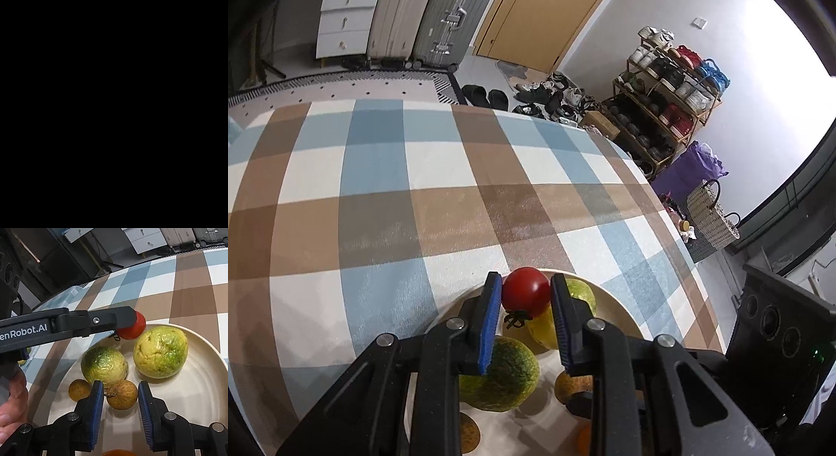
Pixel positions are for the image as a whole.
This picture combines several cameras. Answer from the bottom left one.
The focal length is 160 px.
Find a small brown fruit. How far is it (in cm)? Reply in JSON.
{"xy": [122, 394], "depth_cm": 11.9}
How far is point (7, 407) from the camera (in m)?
0.10
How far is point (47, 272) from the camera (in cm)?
197.6
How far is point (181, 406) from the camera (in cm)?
12.8
